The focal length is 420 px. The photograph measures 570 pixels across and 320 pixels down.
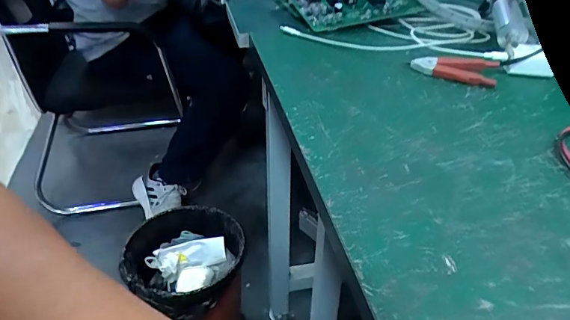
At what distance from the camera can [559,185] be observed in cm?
30.3

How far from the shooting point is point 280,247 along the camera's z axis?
0.959m

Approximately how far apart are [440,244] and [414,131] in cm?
13.4

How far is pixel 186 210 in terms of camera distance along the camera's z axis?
1030 millimetres

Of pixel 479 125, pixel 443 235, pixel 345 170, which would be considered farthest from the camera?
pixel 479 125

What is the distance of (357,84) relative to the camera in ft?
1.451

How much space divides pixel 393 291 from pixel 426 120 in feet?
0.662

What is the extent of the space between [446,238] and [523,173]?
107 mm

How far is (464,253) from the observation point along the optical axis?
0.809ft

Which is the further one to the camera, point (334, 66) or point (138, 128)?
point (138, 128)

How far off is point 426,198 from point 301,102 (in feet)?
0.533

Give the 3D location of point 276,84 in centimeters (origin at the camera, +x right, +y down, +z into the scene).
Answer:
(-0.9, -8.0, 45.3)

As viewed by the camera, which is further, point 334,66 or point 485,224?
point 334,66

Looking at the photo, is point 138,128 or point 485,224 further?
point 138,128

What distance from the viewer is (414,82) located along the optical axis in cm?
45.9

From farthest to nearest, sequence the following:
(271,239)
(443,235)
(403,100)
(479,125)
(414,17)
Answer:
(271,239), (414,17), (403,100), (479,125), (443,235)

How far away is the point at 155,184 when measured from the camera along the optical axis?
1.400m

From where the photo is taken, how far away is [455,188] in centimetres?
29.8

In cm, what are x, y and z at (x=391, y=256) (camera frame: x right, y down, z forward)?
(6.1, 5.5, 24.4)

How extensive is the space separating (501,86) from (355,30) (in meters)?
0.228

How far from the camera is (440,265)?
0.239 metres

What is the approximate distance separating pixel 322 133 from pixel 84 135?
1.984 m

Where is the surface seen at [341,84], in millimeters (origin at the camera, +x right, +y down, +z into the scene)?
(58, -77, 436)
